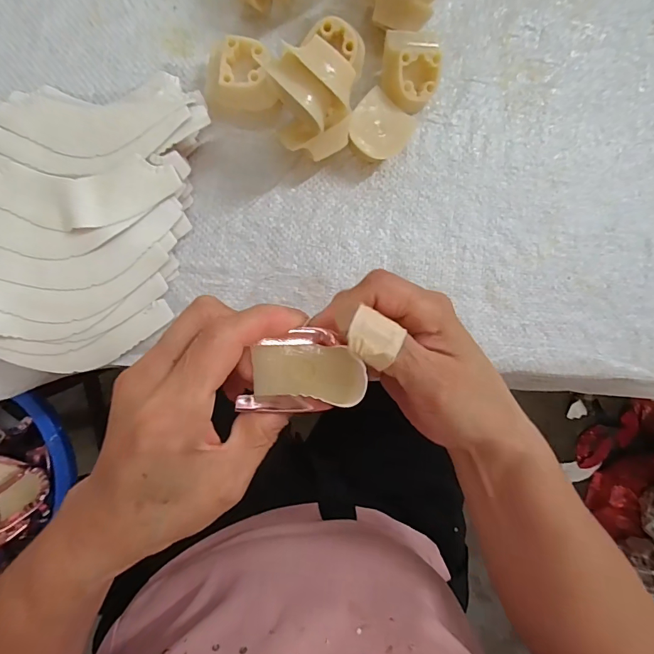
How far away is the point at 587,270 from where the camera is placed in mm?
307

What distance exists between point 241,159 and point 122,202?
3.16 inches

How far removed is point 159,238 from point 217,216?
4.0 centimetres

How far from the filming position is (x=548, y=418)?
1054 millimetres

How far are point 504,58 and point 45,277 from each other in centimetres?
34.9

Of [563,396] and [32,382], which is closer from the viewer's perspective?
[32,382]

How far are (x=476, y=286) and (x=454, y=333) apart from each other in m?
0.115

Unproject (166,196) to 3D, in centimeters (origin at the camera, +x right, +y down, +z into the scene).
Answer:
(-9.8, -8.0, 25.0)

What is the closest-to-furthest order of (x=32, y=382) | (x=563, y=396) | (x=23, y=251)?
(x=23, y=251)
(x=32, y=382)
(x=563, y=396)

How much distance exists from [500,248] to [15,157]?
1.046ft

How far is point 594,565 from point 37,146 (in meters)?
0.392

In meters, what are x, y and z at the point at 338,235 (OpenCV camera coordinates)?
(0.008, -0.063, 0.281)

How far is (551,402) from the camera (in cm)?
105.4

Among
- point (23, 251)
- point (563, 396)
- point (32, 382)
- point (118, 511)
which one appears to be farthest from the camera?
point (563, 396)

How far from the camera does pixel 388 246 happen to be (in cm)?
28.5

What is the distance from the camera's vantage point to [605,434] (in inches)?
42.74

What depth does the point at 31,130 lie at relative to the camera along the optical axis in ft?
0.796

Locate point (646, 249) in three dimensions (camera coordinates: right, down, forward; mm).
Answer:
(245, -60, 314)

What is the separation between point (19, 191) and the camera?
24.2cm

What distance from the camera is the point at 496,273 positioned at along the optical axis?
29.6 cm

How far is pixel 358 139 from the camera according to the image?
0.264m

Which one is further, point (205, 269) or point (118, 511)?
point (205, 269)

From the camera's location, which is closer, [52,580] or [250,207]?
[52,580]
